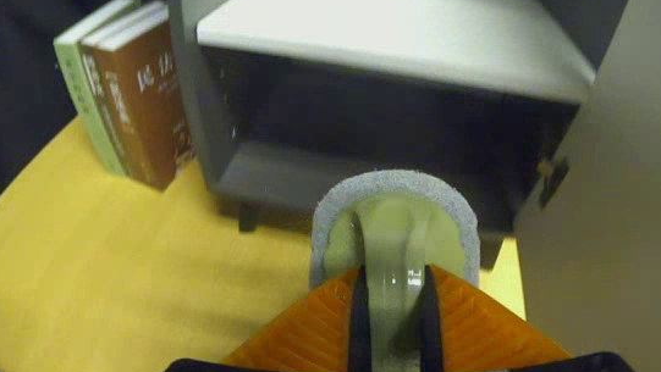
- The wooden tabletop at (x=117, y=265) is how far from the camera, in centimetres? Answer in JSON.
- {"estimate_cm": 47.2}
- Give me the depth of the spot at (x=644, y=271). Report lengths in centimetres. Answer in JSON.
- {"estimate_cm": 17.4}
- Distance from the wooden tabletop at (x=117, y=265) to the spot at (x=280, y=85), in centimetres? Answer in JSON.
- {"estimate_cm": 36.7}
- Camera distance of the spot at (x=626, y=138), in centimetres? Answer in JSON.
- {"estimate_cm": 20.3}
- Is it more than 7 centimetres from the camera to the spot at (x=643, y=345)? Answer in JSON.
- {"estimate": true}
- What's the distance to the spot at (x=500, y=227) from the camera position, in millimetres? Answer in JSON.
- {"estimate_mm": 393}
